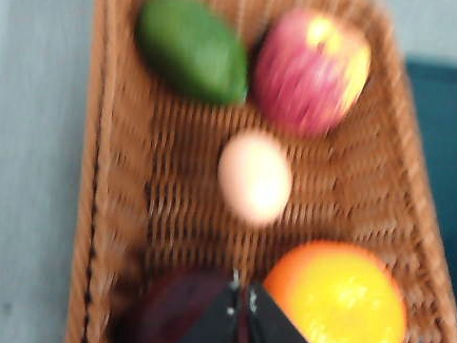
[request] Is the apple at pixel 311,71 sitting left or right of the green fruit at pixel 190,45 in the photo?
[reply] right
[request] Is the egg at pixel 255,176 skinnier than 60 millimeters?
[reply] yes
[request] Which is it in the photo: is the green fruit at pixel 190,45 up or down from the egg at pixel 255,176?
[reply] up
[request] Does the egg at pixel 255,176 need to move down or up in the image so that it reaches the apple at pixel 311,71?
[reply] up
